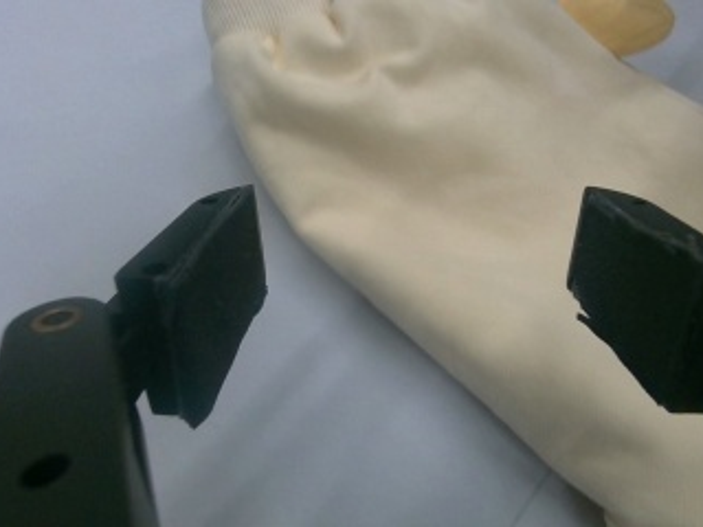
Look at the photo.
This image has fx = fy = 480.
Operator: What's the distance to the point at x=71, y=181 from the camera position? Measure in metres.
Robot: Close to 0.179 metres.
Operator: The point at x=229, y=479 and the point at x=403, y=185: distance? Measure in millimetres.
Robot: About 108 millimetres.
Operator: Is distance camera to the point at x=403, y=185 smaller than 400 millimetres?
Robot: Yes.
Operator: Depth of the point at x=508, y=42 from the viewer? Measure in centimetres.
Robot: It's 17.3 centimetres away.
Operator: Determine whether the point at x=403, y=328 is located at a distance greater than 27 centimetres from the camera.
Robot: No.
